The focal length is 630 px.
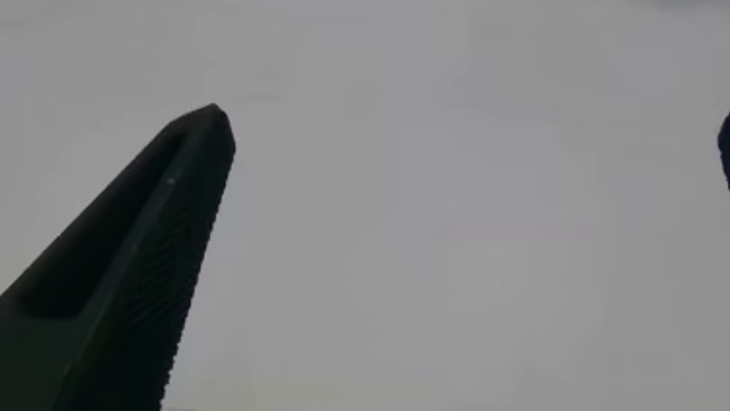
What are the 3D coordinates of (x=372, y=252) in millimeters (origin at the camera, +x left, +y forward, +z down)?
(-4, 275, 20)

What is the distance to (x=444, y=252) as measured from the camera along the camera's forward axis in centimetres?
27.6

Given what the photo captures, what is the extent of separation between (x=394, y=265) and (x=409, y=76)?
0.135 m

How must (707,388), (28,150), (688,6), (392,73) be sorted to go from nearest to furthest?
(707,388), (28,150), (392,73), (688,6)

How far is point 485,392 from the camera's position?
0.233 metres

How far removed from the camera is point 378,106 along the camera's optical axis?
1.122 feet

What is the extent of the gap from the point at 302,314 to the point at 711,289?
6.90 inches

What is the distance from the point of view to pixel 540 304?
258mm

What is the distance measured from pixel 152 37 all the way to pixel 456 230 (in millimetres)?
220

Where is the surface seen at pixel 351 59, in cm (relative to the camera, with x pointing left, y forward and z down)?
(0.7, 36.9, -8.6)

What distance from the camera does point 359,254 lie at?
0.275 meters

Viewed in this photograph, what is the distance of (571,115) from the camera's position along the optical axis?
34.1 centimetres

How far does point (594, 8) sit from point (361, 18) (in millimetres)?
164

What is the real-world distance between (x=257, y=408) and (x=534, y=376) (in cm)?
10.1

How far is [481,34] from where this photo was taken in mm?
393

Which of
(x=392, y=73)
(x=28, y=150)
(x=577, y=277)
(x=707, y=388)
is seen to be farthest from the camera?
(x=392, y=73)

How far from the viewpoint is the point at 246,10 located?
0.401 meters

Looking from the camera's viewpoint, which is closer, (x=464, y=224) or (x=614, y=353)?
(x=614, y=353)

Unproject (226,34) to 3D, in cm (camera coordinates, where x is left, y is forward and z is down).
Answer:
(8.2, 38.4, -10.4)

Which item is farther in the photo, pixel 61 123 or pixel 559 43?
pixel 559 43

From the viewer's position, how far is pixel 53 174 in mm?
304

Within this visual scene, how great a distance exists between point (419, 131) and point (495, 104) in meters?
0.050

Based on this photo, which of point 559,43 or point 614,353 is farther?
point 559,43
